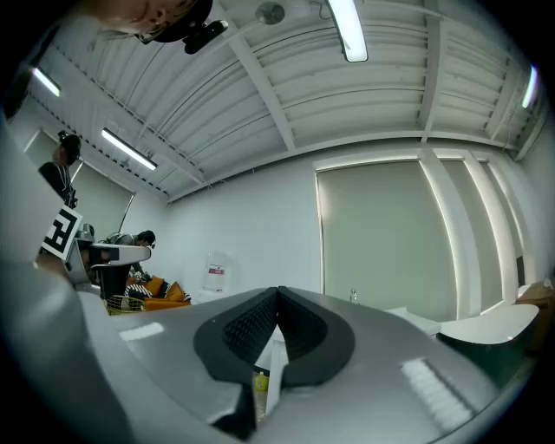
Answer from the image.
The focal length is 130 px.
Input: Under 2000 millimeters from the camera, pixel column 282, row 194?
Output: yes
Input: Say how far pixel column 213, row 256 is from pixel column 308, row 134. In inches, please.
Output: About 78.9 inches.
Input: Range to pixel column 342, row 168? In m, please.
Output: 1.655 meters.
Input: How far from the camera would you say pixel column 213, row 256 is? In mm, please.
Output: Depth: 1439 millimeters.
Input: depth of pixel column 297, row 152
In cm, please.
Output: It's 167.7 centimeters away.
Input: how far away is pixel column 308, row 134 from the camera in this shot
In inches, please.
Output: Roughly 62.8 inches from the viewpoint.
